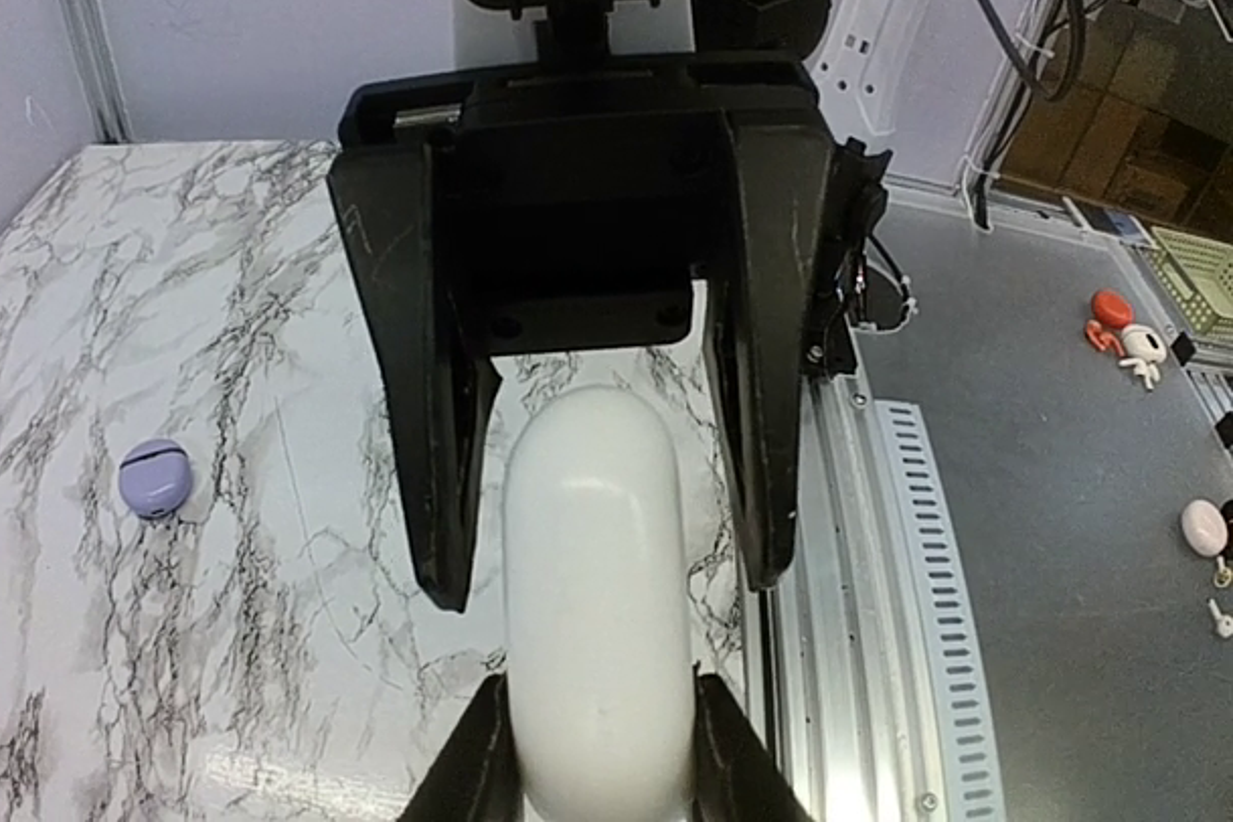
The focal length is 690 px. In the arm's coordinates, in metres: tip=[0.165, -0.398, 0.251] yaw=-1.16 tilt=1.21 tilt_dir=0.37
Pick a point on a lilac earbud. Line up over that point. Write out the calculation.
Lilac earbud: at (154, 482)
Where the gripper would land: (603, 705)
Error right in the image: about -0.243 m
Error up in the image: about 0.156 m
Image right, in the arm's axes = (cos(yaw), sin(yaw)) = (cos(-1.16), sin(-1.16)) = (0.399, -0.917)
Image up, in the arm's axes = (-sin(yaw), cos(yaw)) = (0.917, 0.399)
Move = error right * image right + error up * image up = -0.243 * (0.399, -0.917) + 0.156 * (0.917, 0.399) = (0.046, 0.285) m
Goal = tip + move = (0.165, -0.398) + (0.046, 0.285) = (0.211, -0.113) m
Length of the move = sqrt(0.046^2 + 0.285^2) = 0.289 m
Already lined up (within 0.02 m)? 0.289 >= 0.02, so no
